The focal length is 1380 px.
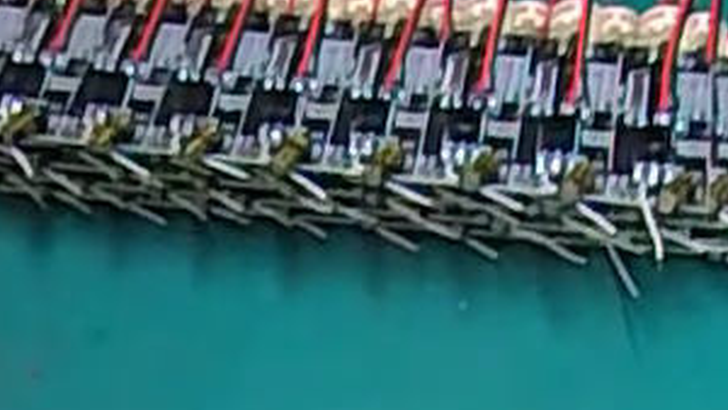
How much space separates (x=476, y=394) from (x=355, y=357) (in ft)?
0.07

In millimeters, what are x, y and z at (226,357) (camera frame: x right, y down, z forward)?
(-24, 26, 237)

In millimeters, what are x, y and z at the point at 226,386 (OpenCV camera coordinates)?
(-23, 31, 233)

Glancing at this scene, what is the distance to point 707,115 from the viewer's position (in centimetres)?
24.2

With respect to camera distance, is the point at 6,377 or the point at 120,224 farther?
the point at 120,224

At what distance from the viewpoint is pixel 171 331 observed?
24.1cm

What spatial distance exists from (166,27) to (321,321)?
6.2 centimetres

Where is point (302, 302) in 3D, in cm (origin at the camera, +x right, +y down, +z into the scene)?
(-1.1, 1.7, 24.7)

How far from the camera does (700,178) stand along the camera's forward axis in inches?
9.01

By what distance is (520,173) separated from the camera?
22.9 centimetres

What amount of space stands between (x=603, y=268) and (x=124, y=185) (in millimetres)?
88

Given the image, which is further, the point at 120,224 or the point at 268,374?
the point at 120,224

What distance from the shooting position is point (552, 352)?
23.8cm

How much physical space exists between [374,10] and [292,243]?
1.81 inches

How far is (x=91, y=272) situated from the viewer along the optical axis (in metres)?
0.25

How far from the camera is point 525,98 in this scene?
241 mm

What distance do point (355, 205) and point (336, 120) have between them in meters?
0.02

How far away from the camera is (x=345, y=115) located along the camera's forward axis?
0.24 metres

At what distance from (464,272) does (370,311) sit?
2.0 cm

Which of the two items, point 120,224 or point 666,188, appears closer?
point 666,188

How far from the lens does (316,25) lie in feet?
0.83
